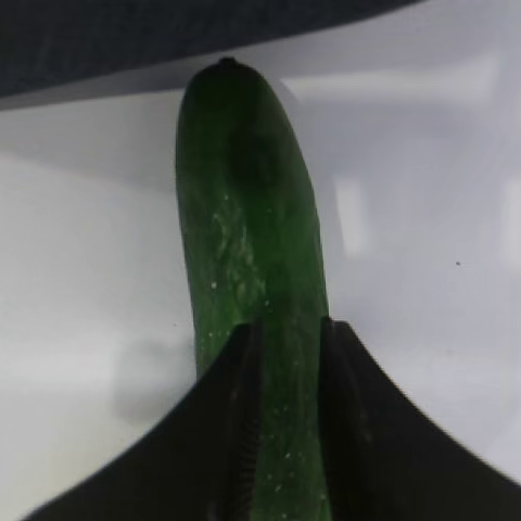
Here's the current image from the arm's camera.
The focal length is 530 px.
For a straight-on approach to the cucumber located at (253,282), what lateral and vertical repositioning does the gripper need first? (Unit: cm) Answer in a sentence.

The in-plane displacement between the gripper axis and the cucumber located at (253,282) amounts to 0.8 cm to the left and 1.6 cm up.

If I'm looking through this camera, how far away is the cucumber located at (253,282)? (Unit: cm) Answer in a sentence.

Measured from the camera, the cucumber located at (253,282) is 11.8 cm away.

